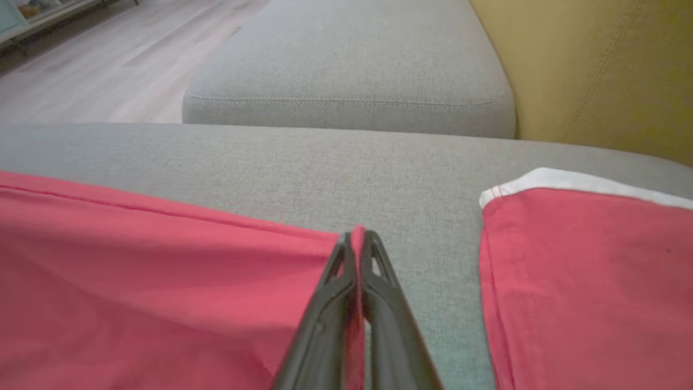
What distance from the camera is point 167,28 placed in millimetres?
1907

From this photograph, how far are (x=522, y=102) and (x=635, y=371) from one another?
1.421ft

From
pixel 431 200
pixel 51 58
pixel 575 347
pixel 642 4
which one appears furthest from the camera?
pixel 51 58

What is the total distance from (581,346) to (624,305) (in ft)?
0.09

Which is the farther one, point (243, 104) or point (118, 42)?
point (118, 42)

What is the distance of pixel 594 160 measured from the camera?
0.884 ft

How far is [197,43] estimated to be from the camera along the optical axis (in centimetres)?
165.3

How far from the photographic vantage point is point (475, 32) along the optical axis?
0.55 metres

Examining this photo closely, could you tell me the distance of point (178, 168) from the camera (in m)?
0.26

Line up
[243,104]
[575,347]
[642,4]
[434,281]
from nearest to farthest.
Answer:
1. [575,347]
2. [434,281]
3. [642,4]
4. [243,104]

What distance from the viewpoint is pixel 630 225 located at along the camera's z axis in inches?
5.45

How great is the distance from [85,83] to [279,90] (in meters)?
1.54

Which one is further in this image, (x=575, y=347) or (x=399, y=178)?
(x=399, y=178)

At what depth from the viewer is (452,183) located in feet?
0.76

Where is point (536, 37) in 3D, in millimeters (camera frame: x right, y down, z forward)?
(282, -235, 426)

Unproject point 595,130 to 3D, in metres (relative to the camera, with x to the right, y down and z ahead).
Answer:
(0.314, -0.082, 0.348)

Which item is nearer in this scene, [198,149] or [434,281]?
[434,281]

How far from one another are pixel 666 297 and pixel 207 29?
2230 millimetres

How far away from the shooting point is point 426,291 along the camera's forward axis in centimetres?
16.3

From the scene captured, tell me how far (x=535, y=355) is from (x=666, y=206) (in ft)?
0.38

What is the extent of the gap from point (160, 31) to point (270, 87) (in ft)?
6.42

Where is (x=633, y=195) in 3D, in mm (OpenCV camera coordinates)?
(163, 0, 153)

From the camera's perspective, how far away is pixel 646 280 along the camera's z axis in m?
0.12
